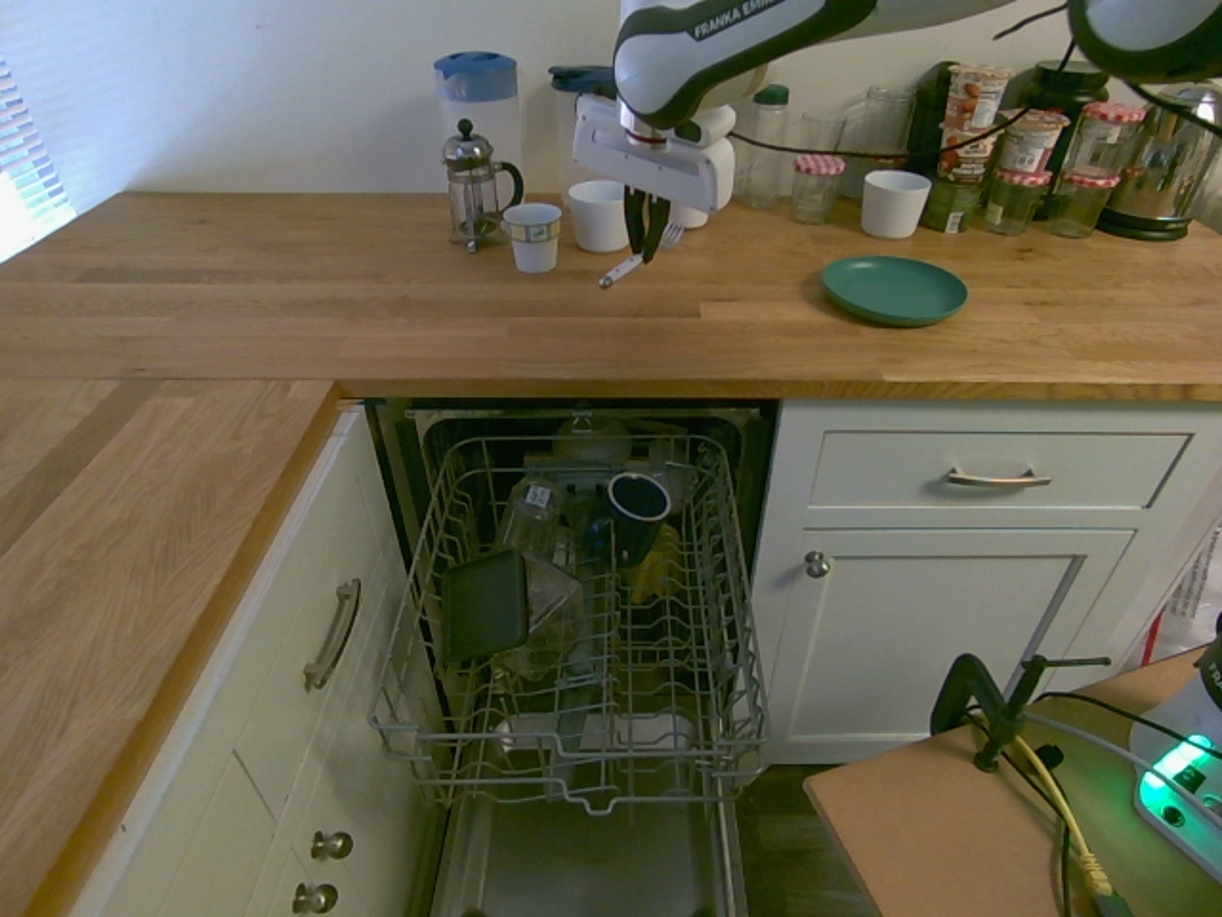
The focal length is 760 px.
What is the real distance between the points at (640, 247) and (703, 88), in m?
0.323
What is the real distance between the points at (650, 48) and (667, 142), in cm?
17.8
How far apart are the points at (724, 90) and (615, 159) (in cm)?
21.7
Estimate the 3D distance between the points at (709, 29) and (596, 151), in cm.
30.1
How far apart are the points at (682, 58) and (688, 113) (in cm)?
5.0
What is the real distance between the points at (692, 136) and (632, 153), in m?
0.095
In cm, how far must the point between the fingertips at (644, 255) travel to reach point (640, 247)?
1.3
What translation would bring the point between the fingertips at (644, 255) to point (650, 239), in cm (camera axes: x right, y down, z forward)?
0.6, -0.9, -3.6
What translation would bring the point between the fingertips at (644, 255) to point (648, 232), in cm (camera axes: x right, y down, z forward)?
0.3, -1.7, -4.1
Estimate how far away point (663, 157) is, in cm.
85.4
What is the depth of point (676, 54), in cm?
64.1
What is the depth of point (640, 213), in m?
0.925
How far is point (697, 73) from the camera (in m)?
0.640
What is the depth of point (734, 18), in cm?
59.7
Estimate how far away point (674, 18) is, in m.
0.633
